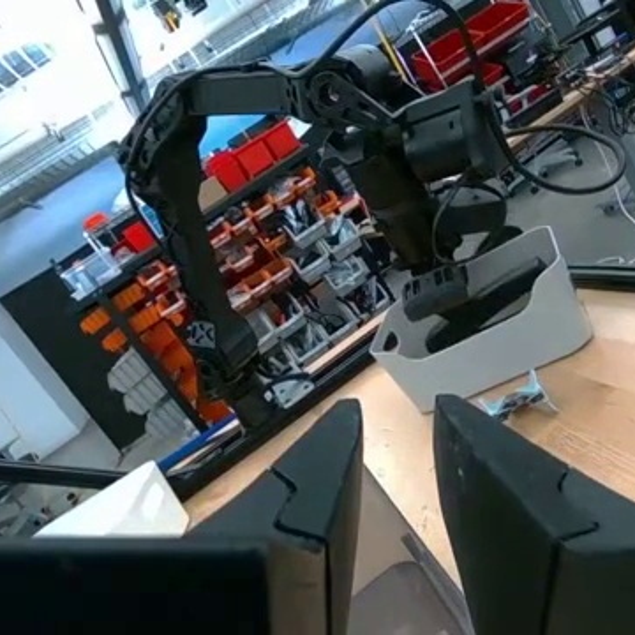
The remaining forward travel before the fingers are even with the white container near x=514, y=327 is 14.2 inches.
I need to move sideways to line up with the white container near x=514, y=327, and the move is 5.4 inches to the right.
